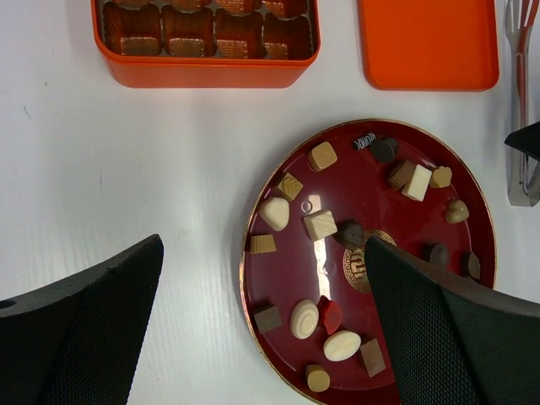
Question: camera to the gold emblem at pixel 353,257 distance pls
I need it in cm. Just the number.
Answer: 35.5

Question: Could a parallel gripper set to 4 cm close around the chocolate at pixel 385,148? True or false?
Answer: True

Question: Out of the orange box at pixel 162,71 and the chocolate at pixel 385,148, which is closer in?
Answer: orange box

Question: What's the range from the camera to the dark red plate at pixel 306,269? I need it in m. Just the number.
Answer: 0.340

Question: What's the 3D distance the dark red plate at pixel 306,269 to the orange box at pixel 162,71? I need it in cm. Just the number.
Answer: 22.7

